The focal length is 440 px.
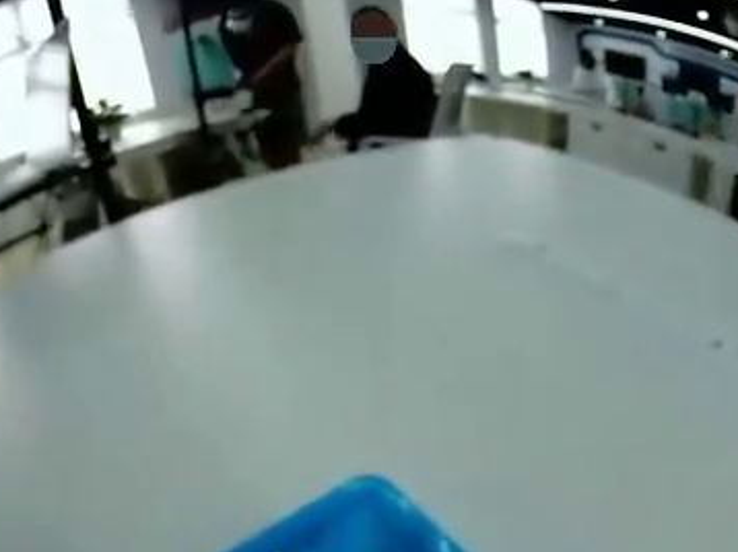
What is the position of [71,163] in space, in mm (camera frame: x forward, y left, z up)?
(546, 436, 200)

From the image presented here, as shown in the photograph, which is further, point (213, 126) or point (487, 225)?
point (213, 126)

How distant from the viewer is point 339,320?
12.29 inches

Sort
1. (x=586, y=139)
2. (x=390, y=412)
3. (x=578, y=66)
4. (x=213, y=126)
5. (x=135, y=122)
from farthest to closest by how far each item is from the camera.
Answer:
(x=578, y=66), (x=135, y=122), (x=586, y=139), (x=213, y=126), (x=390, y=412)

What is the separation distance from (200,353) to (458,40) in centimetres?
516.8

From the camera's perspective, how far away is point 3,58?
2402mm

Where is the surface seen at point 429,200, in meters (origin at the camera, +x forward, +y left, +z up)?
(0.555, -0.080, 0.098)

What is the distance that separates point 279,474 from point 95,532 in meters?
0.10

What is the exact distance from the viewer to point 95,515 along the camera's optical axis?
16.0 cm

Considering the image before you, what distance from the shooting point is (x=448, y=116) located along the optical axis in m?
1.76

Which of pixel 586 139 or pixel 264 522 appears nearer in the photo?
pixel 264 522

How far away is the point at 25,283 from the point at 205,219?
0.26 meters

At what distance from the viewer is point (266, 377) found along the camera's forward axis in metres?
0.26

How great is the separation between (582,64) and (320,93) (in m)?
3.25

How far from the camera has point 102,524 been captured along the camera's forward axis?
6.15 inches

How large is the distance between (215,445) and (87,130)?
0.72 meters

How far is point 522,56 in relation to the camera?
16.108 ft

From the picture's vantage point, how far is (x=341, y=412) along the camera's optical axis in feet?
0.75

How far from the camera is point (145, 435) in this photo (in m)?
0.21

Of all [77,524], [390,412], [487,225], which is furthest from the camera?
[487,225]

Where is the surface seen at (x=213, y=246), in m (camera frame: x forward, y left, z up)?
(0.454, 0.166, 0.036)

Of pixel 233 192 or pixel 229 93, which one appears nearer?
pixel 233 192

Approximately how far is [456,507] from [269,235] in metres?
0.36
